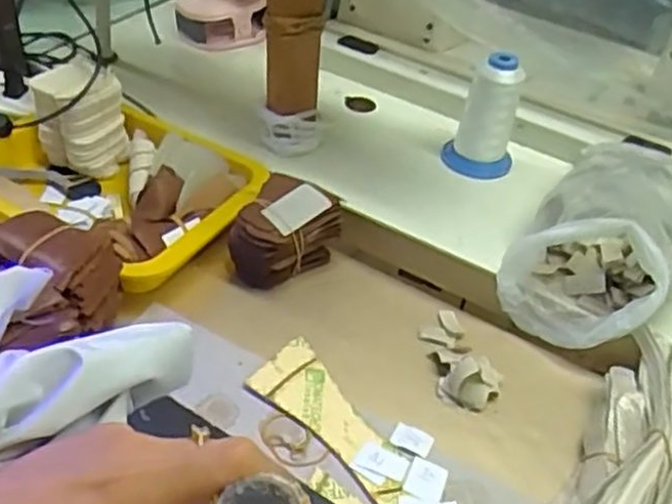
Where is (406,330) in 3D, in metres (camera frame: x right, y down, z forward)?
(0.058, 0.066, 0.611)

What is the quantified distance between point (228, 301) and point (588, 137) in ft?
1.377

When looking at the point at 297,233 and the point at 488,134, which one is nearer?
the point at 297,233

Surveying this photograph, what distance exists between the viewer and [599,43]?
99.7cm

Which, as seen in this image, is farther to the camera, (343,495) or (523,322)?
(523,322)

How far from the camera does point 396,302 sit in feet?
2.078

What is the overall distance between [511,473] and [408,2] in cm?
60.5

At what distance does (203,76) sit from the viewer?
2.723ft

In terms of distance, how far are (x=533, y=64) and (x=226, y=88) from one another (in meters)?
0.348

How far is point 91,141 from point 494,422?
450 mm

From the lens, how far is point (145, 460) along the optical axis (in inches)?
9.72

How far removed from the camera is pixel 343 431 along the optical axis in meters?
0.521

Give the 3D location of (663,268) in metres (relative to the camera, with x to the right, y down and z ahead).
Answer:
(0.241, 0.013, 0.554)

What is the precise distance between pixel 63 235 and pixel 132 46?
0.424m

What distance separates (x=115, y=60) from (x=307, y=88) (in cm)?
25.8

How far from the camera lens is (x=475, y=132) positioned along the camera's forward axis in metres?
0.728

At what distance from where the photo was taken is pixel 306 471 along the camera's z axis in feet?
1.630

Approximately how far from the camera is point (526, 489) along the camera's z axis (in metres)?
0.504

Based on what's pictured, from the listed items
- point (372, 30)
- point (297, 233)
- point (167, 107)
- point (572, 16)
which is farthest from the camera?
point (572, 16)

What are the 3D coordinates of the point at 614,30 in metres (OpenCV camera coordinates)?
(0.378, -0.301, 1.041)

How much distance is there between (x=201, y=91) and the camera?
0.817 metres

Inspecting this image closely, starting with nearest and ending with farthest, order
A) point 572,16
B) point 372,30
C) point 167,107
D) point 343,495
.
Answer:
point 343,495
point 167,107
point 372,30
point 572,16
